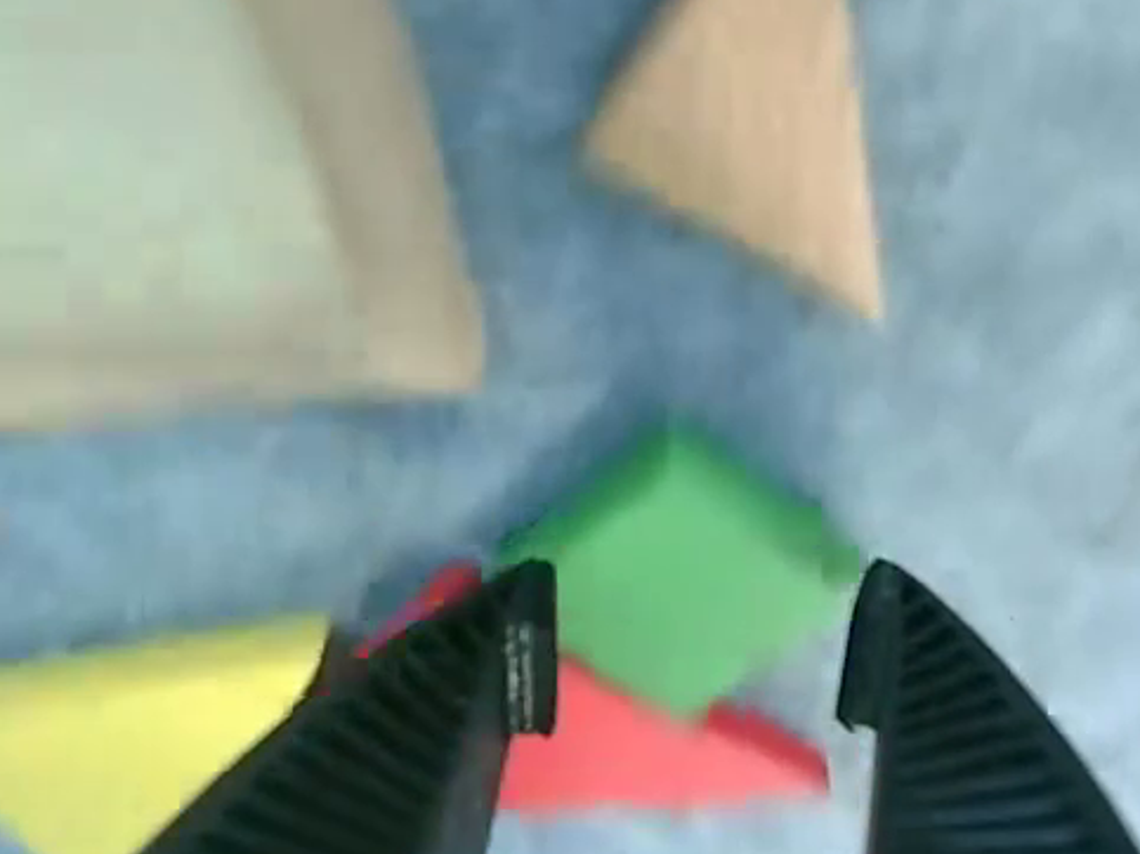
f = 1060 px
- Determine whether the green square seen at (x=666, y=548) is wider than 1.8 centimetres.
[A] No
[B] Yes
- [B]
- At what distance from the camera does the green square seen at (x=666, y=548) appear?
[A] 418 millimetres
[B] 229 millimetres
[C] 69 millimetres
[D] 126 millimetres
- [D]
